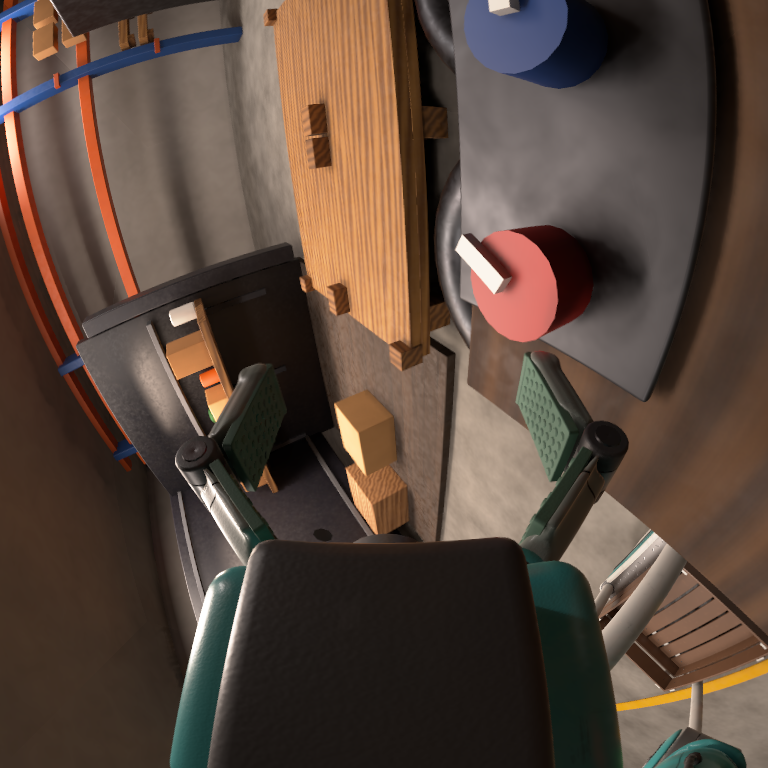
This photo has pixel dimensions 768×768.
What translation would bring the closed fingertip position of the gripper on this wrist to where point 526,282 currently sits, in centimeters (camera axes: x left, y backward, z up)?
(-5.5, -0.1, 4.2)

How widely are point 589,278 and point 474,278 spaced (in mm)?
57

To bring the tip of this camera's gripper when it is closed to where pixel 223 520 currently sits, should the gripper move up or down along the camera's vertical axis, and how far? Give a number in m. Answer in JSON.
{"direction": "down", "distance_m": 0.038}

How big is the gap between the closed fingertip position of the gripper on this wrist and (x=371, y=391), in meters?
2.614

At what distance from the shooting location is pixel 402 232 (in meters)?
1.253

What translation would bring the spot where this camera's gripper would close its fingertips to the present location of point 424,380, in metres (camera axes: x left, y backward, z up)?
(-0.219, -1.801, 0.018)

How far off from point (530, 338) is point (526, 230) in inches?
1.91

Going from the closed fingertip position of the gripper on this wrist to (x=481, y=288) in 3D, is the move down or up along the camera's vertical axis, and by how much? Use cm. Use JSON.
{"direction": "up", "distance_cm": 4.6}

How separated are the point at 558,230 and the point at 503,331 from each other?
0.056 m

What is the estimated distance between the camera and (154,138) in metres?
3.478

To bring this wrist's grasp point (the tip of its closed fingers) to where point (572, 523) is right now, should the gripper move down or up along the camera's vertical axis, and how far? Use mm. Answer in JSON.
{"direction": "down", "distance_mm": 36}

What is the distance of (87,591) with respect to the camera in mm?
2283

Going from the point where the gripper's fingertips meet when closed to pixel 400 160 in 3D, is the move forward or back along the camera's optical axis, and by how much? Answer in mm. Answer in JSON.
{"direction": "forward", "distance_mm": 933}

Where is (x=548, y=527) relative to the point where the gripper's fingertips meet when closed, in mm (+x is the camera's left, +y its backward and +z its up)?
(-32, 67, -34)

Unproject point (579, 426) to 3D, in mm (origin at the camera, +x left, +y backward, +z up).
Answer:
(-60, -95, -13)

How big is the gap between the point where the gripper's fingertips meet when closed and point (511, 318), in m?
0.063

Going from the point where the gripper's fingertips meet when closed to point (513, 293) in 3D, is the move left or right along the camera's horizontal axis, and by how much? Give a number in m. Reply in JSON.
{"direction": "right", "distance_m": 0.052}

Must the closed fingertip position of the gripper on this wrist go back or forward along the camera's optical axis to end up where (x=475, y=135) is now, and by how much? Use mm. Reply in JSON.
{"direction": "forward", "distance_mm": 18}

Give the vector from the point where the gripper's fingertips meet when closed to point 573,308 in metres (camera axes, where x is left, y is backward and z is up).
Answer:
(-0.078, -0.001, 0.032)

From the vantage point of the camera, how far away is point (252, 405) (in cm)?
11.3
